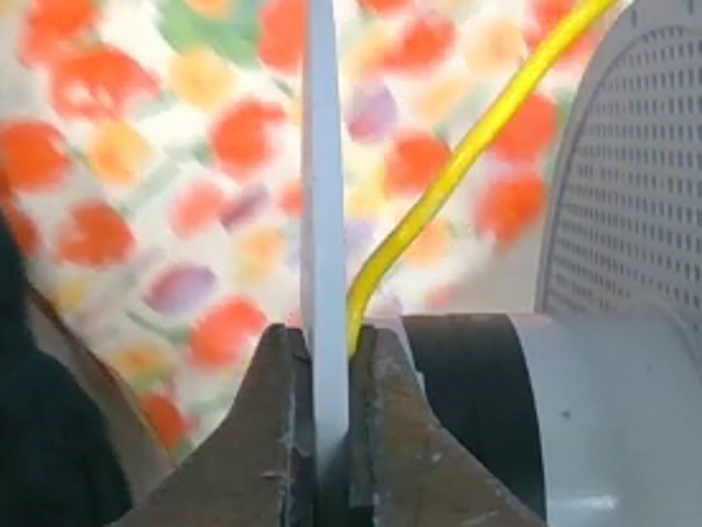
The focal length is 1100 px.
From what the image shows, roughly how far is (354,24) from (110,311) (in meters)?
0.168

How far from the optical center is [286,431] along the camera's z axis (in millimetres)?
104

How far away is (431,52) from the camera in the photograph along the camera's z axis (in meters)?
0.486

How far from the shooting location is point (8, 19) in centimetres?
49.3

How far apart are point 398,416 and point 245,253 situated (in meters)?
0.362

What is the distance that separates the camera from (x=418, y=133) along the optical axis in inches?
18.75

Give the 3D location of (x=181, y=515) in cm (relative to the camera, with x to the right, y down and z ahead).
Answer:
(-1.4, 2.0, 8.9)

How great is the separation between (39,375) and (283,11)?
0.722ft

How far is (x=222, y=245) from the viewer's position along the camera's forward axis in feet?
1.538

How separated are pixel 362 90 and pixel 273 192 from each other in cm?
6.0

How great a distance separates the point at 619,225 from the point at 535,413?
47mm

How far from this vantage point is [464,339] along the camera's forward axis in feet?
0.607

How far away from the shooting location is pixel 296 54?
501 mm

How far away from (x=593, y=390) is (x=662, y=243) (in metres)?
0.029

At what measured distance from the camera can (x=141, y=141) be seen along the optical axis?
0.488 metres

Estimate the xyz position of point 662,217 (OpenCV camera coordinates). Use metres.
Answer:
(0.052, -0.008, 0.185)

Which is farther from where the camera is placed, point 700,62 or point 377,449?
point 700,62

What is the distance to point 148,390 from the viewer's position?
1.412ft

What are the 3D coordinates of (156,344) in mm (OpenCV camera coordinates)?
(-80, 33, 452)
